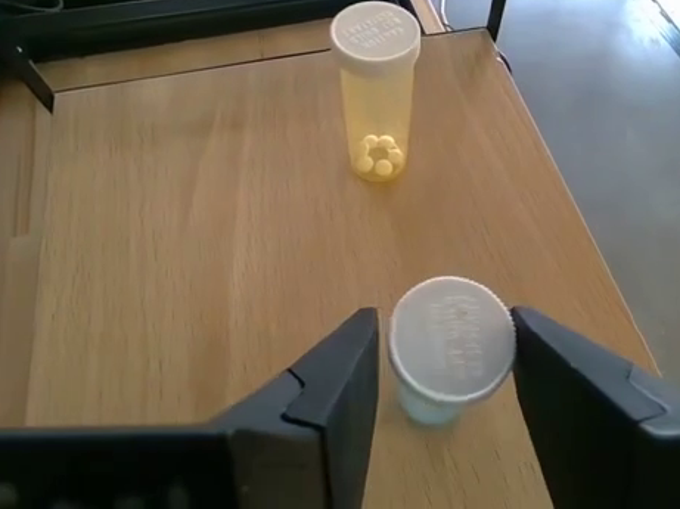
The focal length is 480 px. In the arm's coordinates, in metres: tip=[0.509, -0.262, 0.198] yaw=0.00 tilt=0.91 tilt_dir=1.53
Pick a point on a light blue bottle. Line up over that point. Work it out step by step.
Light blue bottle: at (444, 353)
Where the gripper would land: (451, 326)
Gap right in the picture ≈ -0.003 m
Gap up in the picture ≈ -0.010 m
Picture right, in the arm's axes = (cos(yaw), sin(yaw)) = (cos(0.00), sin(0.00)) = (1.000, 0.000)
Picture up, in the arm's axes = (-sin(yaw), cos(yaw)) = (0.000, 1.000)
Move = gap right · picture right + gap up · picture up = -0.003 · (1.000, 0.000) + (-0.010) · (0.000, 1.000) = (-0.003, -0.010) m
New position = tip + move = (0.509, -0.262) + (-0.003, -0.010) = (0.506, -0.272) m
Length of the move = √((-0.003)² + (-0.010)²) = 0.010 m
Lined up before moving (within 0.02 m)? 0.010 < 0.02, so yes
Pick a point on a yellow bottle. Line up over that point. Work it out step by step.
Yellow bottle: at (373, 87)
Where the gripper would land: (451, 326)
Gap right in the picture ≈ -0.020 m
Gap up in the picture ≈ 0.076 m
Picture right, in the arm's axes = (cos(yaw), sin(yaw)) = (cos(0.00), sin(0.00)) = (1.000, 0.000)
Picture up, in the arm's axes = (-sin(yaw), cos(yaw)) = (0.000, 1.000)
Move = gap right · picture right + gap up · picture up = -0.020 · (1.000, 0.000) + 0.076 · (0.000, 1.000) = (-0.020, 0.076) m
New position = tip + move = (0.509, -0.262) + (-0.020, 0.076) = (0.489, -0.186) m
Length of the move = √((-0.020)² + 0.076²) = 0.079 m
Lined up before moving (within 0.02 m)? 0.079 ≥ 0.02, so no
